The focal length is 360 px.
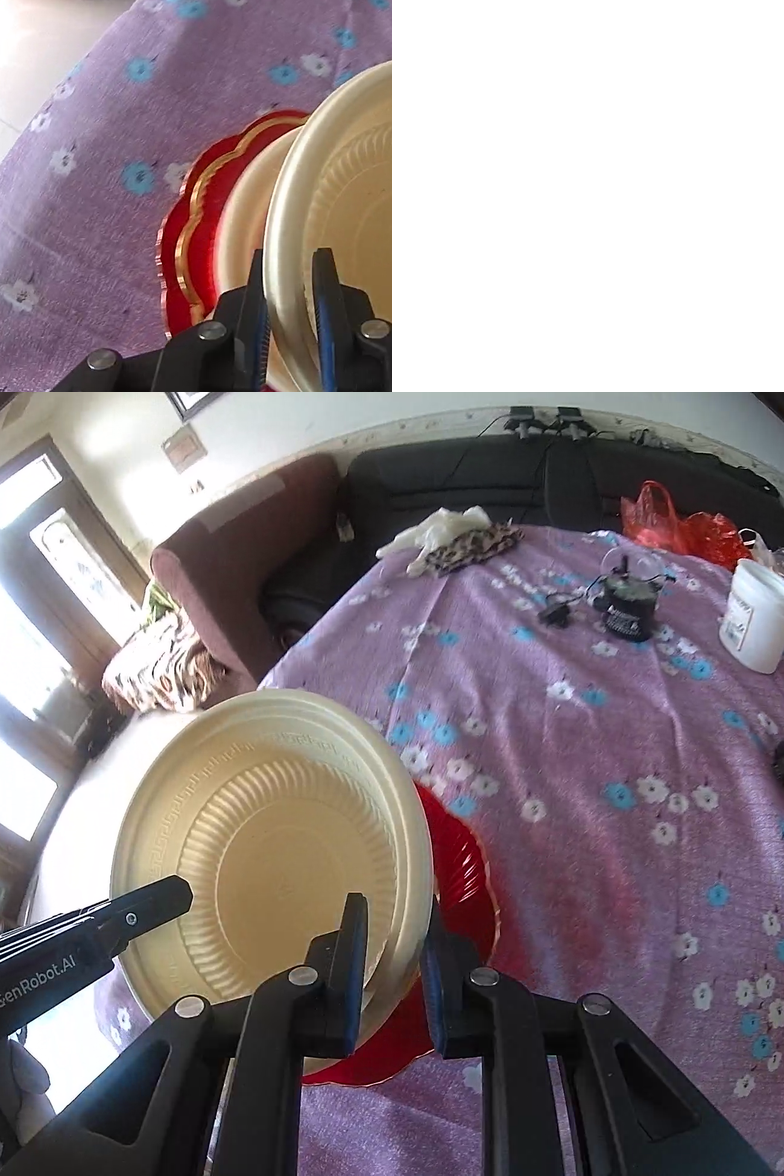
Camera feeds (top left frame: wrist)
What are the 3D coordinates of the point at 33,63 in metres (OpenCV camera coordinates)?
(-0.627, -0.457, 1.174)

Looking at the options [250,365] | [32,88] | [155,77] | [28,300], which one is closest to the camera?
[250,365]

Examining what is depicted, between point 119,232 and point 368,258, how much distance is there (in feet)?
0.51

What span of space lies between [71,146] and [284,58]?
0.608ft

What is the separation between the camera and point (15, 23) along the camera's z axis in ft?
4.04

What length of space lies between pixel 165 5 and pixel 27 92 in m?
1.04

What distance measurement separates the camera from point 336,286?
93mm

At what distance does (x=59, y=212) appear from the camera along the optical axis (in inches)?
9.20

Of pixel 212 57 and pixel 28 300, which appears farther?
pixel 212 57

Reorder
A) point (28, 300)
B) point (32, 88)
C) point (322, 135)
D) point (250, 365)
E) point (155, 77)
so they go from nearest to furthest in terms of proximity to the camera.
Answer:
point (250, 365)
point (322, 135)
point (28, 300)
point (155, 77)
point (32, 88)

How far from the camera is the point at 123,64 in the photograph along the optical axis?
268 millimetres

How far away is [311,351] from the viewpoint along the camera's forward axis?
9.7cm

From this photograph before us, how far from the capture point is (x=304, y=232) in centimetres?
9.5

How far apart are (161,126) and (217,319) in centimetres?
18.5

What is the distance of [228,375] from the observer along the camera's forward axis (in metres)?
0.07

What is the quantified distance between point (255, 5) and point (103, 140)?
0.596 feet

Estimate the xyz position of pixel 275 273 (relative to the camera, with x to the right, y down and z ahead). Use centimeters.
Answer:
(2.1, 2.1, 9.5)

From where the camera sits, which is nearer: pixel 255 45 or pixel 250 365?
pixel 250 365

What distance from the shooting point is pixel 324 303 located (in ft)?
0.29

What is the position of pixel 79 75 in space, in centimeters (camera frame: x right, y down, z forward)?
(-9.9, -9.3, 27.0)

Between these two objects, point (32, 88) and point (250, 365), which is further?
point (32, 88)

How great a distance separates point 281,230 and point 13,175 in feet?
0.72

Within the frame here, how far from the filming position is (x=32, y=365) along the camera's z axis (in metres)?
0.20
